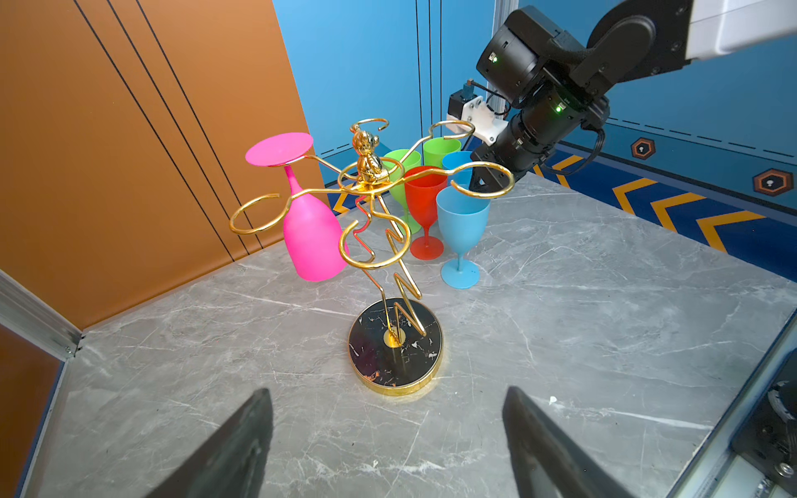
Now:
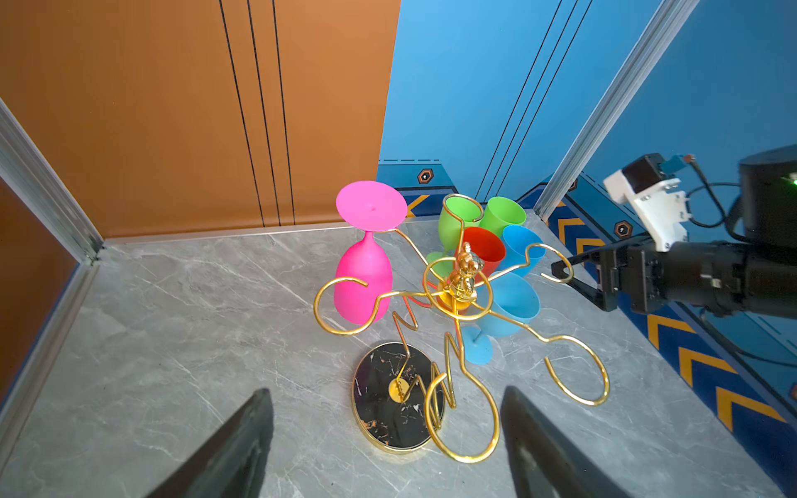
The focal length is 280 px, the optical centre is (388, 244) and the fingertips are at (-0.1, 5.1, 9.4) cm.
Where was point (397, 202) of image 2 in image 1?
[305, 138]
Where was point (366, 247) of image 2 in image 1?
[297, 196]
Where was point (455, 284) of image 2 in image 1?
[365, 171]
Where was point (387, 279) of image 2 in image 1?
[331, 223]
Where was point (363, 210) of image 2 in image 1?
[275, 155]
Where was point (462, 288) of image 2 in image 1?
[371, 169]
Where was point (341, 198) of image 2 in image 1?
[251, 153]
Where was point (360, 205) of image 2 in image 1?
[271, 153]
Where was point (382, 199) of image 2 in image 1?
[291, 142]
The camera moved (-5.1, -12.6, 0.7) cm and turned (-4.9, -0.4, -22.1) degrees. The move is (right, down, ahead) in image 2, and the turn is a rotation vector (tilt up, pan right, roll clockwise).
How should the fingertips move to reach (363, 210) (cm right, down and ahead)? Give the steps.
Same point in image 1: (275, 155)
Lens distortion: small
Corrected for the turn = (275, 155) rotated by (4.9, 0.4, 22.1) degrees = (321, 91)
Shift in y = 91 - 210 = -119 px
Pixels from centre = 91 - 244 = -153 px
Depth = (focal length · move down - pixels from centre · move ahead) / shift = (280 · (-12.6) - (-153) · 0.7) / (-119) = (-3528 - (-107.1)) / (-119) = -3420.9 / (-119) = 28.7 cm
Right of the camera ≈ -2.6 cm
Down from the camera ≈ -3.3 cm
From the fingertips = (right, down, depth) - fingertips = (-2.6, -3.3, 28.7) - (-0.1, 5.1, 9.4) = (-2.5, -8.4, 19.3) cm
Would closing now pinch that exact spot? no
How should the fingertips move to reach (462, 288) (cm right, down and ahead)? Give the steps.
Same point in image 1: (371, 169)
Lens distortion: small
Corrected for the turn = (371, 169) rotated by (4.9, 0.4, 22.1) degrees = (407, 143)
Shift in y = 143 - 288 = -145 px
Pixels from centre = 143 - 244 = -101 px
Depth = (focal length · move down - pixels from centre · move ahead) / shift = (280 · (-12.6) - (-101) · 0.7) / (-145) = (-3528 - (-70.7)) / (-145) = -3457.3 / (-145) = 23.8 cm
Right of the camera ≈ 6.3 cm
Down from the camera ≈ 3.6 cm
From the fingertips = (right, down, depth) - fingertips = (6.3, 3.6, 23.8) - (-0.1, 5.1, 9.4) = (6.4, -1.5, 14.4) cm
Would closing now pinch that exact spot? no
